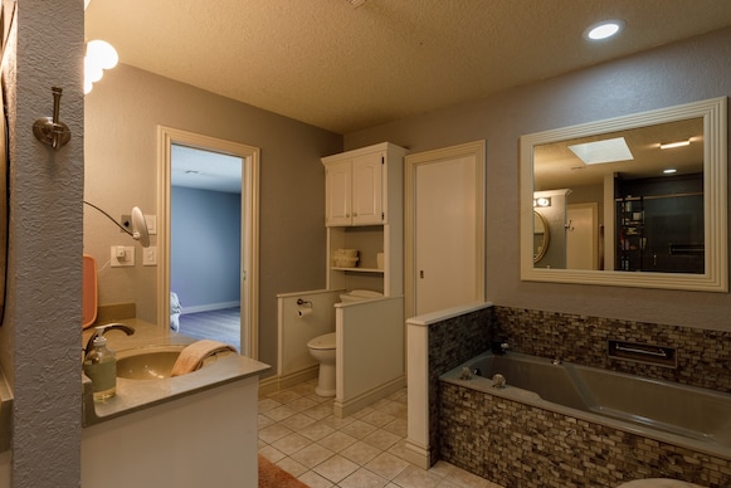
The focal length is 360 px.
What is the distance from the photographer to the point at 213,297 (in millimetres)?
7061

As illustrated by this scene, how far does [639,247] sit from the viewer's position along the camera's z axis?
2.17 meters

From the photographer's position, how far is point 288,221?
3.30 m

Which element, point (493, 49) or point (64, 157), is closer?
point (64, 157)

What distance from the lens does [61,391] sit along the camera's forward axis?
82cm

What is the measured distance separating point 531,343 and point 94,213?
118 inches

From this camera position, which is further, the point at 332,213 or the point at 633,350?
the point at 332,213

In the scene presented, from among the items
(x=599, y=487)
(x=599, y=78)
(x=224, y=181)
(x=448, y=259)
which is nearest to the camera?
(x=599, y=487)

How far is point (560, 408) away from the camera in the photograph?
176cm

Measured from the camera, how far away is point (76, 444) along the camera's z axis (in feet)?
2.78

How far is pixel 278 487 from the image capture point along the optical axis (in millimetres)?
1882

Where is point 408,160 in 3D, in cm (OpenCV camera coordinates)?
(39, -76, 326)

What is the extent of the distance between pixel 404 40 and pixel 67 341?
6.86 feet

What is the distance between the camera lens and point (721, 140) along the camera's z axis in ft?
6.24

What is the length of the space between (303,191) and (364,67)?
1.36 m

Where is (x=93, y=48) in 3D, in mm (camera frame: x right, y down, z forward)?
(-1117, -805, 1506)

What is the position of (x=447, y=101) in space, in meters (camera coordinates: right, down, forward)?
(0.67, -1.17, 2.94)

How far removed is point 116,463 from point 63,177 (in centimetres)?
75

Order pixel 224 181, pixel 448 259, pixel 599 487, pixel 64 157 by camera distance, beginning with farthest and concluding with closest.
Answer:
pixel 224 181
pixel 448 259
pixel 599 487
pixel 64 157

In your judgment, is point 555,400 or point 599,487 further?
point 555,400

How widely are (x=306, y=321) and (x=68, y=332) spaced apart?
8.47ft

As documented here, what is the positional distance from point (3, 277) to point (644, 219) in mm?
2875

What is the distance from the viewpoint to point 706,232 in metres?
1.95
